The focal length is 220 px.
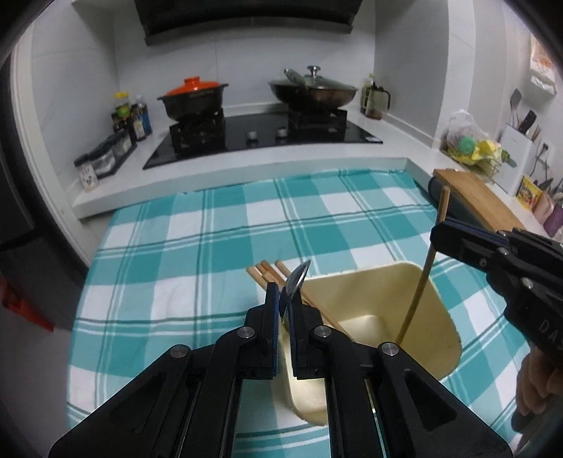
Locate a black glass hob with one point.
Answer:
(264, 137)

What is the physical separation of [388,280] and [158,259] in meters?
0.38

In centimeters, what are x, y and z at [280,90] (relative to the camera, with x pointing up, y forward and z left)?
(46.6, 59.8, -0.2)

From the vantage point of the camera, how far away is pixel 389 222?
0.42 m

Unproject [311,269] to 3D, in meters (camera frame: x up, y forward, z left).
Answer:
(-0.057, 0.342, -0.051)

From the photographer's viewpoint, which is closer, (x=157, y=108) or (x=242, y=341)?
(x=242, y=341)

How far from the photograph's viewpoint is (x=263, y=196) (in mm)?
485

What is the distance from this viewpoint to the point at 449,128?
56.1cm

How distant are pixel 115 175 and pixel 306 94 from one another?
0.64 m

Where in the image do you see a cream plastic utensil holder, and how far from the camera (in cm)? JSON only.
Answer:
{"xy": [436, 317], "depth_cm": 16.3}

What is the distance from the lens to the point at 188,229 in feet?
1.36

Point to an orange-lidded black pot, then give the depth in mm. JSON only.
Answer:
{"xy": [193, 97], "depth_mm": 531}

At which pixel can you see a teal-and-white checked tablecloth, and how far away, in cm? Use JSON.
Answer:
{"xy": [218, 254], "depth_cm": 36.7}

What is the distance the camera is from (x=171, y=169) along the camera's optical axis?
498 mm

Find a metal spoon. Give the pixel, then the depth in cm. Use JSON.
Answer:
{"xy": [295, 282], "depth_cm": 12.1}

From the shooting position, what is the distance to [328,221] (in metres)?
0.43

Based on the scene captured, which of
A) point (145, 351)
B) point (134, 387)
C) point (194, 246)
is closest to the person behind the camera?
point (134, 387)

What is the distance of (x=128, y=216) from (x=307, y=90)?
1.993ft

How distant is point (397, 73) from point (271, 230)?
0.94m

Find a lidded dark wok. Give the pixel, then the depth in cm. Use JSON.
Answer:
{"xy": [312, 91], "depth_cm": 54.7}

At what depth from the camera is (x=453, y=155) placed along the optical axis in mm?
577

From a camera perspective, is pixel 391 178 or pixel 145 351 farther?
pixel 391 178

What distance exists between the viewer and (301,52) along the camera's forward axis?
28.80 inches
